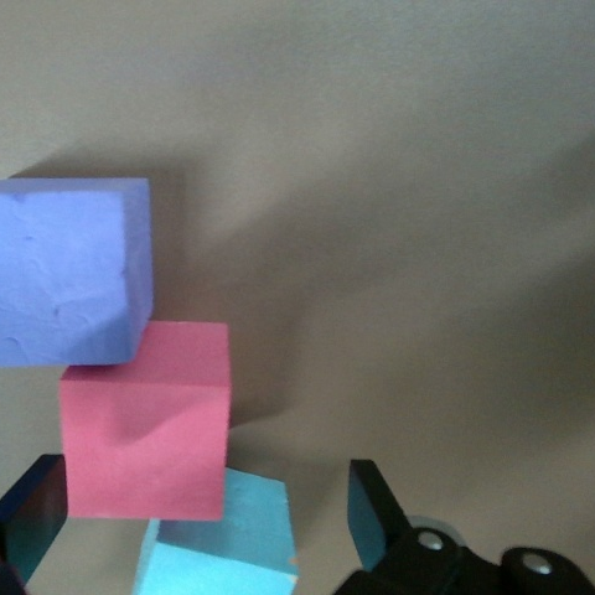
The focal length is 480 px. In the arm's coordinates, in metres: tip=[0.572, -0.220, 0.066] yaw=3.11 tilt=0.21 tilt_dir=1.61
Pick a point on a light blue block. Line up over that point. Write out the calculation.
Light blue block: at (222, 547)
Where the gripper would land: (209, 462)
Error right in the picture ≈ 0.003 m
Error up in the picture ≈ -0.048 m
Picture right, in the arm's axes = (cos(yaw), sin(yaw)) = (cos(3.11), sin(3.11)) = (-1.000, 0.032)
Picture up, in the arm's axes = (-sin(yaw), cos(yaw)) = (-0.032, -1.000)
Move = error right * picture right + error up * picture up = 0.003 * (-1.000, 0.032) + (-0.048) * (-0.032, -1.000) = (-0.001, 0.048) m
Target = tip + move = (0.572, -0.220) + (-0.001, 0.048) = (0.571, -0.172) m
Length of the move = sqrt((-0.001)^2 + 0.048^2) = 0.048 m
Lined up before moving (within 0.02 m)? 0.048 >= 0.02, so no
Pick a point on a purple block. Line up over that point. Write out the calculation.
Purple block: at (42, 273)
Where the gripper would land: (209, 462)
Error right in the picture ≈ -0.051 m
Error up in the picture ≈ 0.072 m
Picture right, in the arm's axes = (cos(yaw), sin(yaw)) = (cos(3.11), sin(3.11)) = (-1.000, 0.032)
Picture up, in the arm's axes = (-sin(yaw), cos(yaw)) = (-0.032, -1.000)
Move = error right * picture right + error up * picture up = -0.051 * (-1.000, 0.032) + 0.072 * (-0.032, -1.000) = (0.049, -0.074) m
Target = tip + move = (0.572, -0.220) + (0.049, -0.074) = (0.621, -0.294) m
Length of the move = sqrt(0.049^2 + (-0.074)^2) = 0.089 m
Lined up before moving (within 0.02 m)? 0.089 >= 0.02, so no
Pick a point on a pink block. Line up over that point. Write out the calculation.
Pink block: at (146, 420)
Where the gripper would land: (209, 462)
Error right in the picture ≈ -0.022 m
Error up in the picture ≈ 0.018 m
Picture right, in the arm's axes = (cos(yaw), sin(yaw)) = (cos(3.11), sin(3.11)) = (-1.000, 0.032)
Picture up, in the arm's axes = (-sin(yaw), cos(yaw)) = (-0.032, -1.000)
Move = error right * picture right + error up * picture up = -0.022 * (-1.000, 0.032) + 0.018 * (-0.032, -1.000) = (0.021, -0.019) m
Target = tip + move = (0.572, -0.220) + (0.021, -0.019) = (0.593, -0.239) m
Length of the move = sqrt(0.021^2 + (-0.019)^2) = 0.028 m
Lined up before moving (within 0.02 m)? 0.028 >= 0.02, so no
